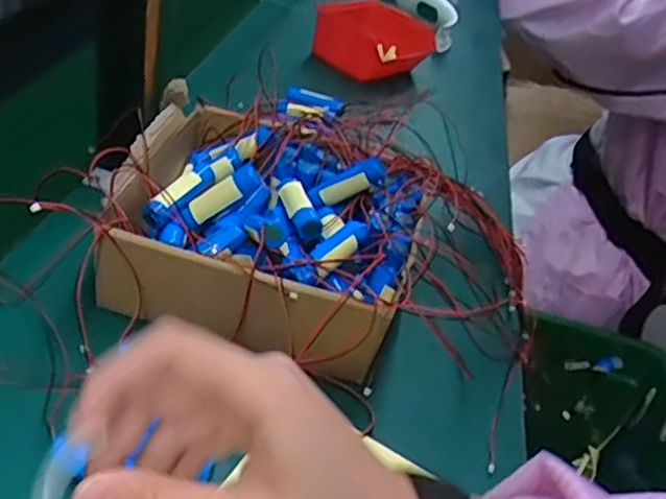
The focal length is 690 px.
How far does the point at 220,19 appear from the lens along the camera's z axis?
140.7 centimetres

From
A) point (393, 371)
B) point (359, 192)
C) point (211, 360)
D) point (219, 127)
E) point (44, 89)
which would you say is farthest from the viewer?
point (44, 89)

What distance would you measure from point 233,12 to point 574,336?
3.012 ft

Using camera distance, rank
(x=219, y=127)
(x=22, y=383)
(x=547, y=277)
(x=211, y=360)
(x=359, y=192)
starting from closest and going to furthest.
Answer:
1. (x=211, y=360)
2. (x=22, y=383)
3. (x=359, y=192)
4. (x=219, y=127)
5. (x=547, y=277)

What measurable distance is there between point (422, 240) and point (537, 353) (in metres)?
0.46

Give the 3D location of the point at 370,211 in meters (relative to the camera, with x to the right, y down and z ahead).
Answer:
(0.028, -0.029, 0.521)

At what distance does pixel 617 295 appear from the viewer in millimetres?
912

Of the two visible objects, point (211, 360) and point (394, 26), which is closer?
point (211, 360)

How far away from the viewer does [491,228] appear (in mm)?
586

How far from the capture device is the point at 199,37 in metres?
1.44

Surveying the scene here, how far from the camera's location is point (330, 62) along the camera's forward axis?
925 mm

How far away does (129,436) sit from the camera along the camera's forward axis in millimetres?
248

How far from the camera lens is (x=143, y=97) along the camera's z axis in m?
0.57

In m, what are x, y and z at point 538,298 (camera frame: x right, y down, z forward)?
(0.259, 0.061, 0.872)

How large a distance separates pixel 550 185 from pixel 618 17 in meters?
0.37

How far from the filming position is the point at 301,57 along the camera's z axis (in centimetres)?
90.5

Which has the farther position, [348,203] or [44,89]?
[44,89]

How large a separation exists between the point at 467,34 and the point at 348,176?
0.67 meters

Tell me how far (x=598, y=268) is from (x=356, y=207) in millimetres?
504

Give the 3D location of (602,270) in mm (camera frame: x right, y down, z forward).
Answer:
(352, 28, 904)

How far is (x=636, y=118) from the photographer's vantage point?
72.6cm

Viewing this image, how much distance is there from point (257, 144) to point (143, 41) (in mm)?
121

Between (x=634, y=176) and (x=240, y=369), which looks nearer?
(x=240, y=369)
